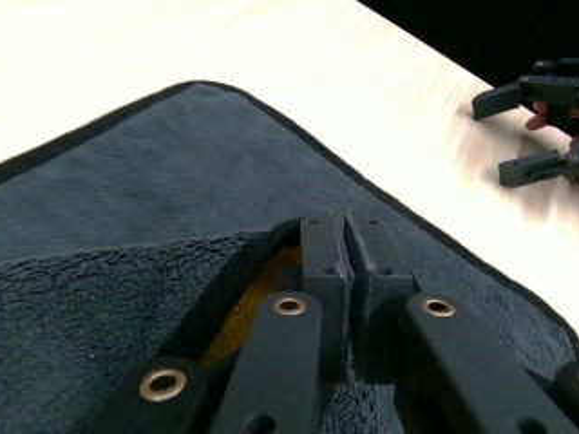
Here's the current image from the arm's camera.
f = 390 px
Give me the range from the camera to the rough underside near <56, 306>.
About 14.9 centimetres from the camera.
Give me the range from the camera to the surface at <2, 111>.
About 20.2 centimetres from the camera.
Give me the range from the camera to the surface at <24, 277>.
About 15.1 centimetres from the camera.
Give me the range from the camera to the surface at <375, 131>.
About 29.5 centimetres from the camera.
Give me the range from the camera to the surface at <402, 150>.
About 29.1 centimetres from the camera.
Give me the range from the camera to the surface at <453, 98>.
About 37.2 centimetres from the camera.
